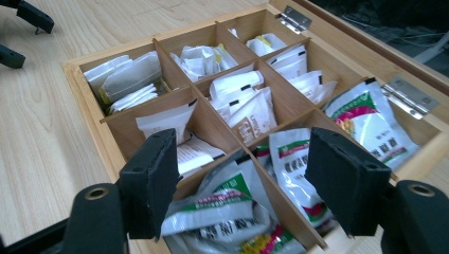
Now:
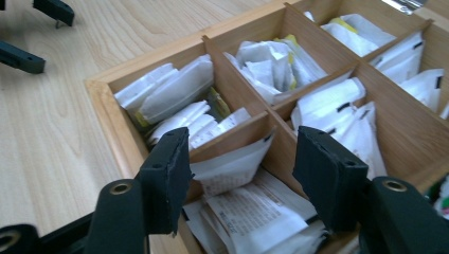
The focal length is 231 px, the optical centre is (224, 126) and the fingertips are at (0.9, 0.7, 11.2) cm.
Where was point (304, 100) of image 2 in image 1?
[217, 80]
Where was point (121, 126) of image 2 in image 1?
[87, 91]
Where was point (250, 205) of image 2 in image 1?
[180, 154]
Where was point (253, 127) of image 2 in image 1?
[180, 95]
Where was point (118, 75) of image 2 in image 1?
[87, 60]
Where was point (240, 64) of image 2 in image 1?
[181, 61]
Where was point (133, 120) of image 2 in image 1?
[97, 95]
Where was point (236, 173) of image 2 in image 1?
[169, 129]
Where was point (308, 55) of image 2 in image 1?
[232, 57]
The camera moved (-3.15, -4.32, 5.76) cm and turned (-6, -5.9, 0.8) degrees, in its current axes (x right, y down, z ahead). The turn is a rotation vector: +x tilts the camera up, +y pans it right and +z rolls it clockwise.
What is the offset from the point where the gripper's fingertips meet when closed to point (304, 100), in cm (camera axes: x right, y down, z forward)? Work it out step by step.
Same point in image 1: (217, 80)
Lens distortion: small
With the camera's turn undone = (217, 80) rotated by (6, 5.9, -0.8) degrees = (240, 54)
Parallax in x = 240 - 304 = -64 px
Pixels from centre = 240 - 224 = 16 px
Depth = (focal length * move right - pixels from centre * move ahead) / parallax = (231 * (-3.15) - 16 * 5.76) / (-64) = (-727.65 - 92.16) / (-64) = -819.81 / (-64) = 12.8 cm
Right of the camera = (x - centre x) * depth / focal length = (304 - 224) * 12.8 / 231 = 4.4 cm
Down from the camera = (y - centre y) * depth / focal length = (100 - 126) * 12.8 / 231 = -1.4 cm
Offset = (right, down, depth) - fingertips = (4.4, -1.4, 12.8) - (0.9, 0.7, 11.2) = (3.5, -2.1, 1.6) cm
Is that point where the fingertips would close? no
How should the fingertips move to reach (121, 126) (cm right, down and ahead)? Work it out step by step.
Same point in image 1: (87, 91)
Lens distortion: small
With the camera's turn undone = (87, 91) rotated by (6, 5.9, -0.8) degrees = (114, 70)
Parallax in y = 70 - 126 = -56 px
Pixels from centre = 70 - 126 = -56 px
Depth = (focal length * move down - pixels from centre * move ahead) / parallax = (231 * (-4.32) - (-56) * 5.76) / (-56) = (-997.92 - (-322.56)) / (-56) = -675.36 / (-56) = 12.1 cm
Right of the camera = (x - centre x) * depth / focal length = (121 - 224) * 12.1 / 231 = -5.4 cm
Down from the camera = (y - centre y) * depth / focal length = (126 - 126) * 12.1 / 231 = 0.0 cm
Offset = (right, down, depth) - fingertips = (-5.4, 0.0, 12.1) - (0.9, 0.7, 11.2) = (-6.3, -0.7, 0.9) cm
Is that point where the fingertips would close? no
